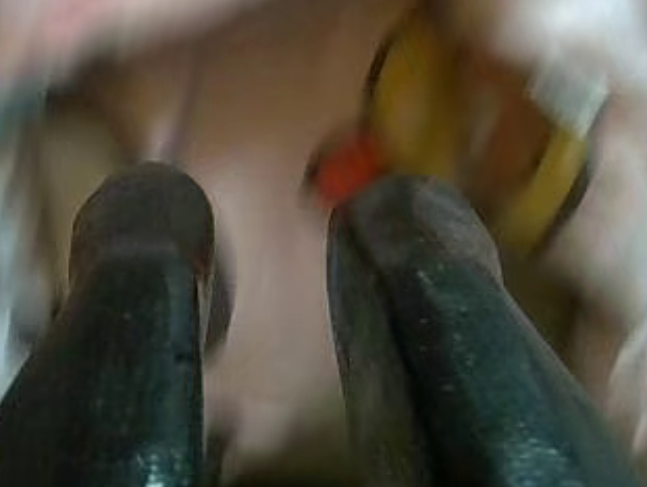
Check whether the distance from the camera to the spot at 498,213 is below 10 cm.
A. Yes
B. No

B

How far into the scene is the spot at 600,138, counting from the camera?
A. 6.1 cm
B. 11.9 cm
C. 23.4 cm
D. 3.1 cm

C

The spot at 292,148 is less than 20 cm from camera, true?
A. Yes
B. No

B

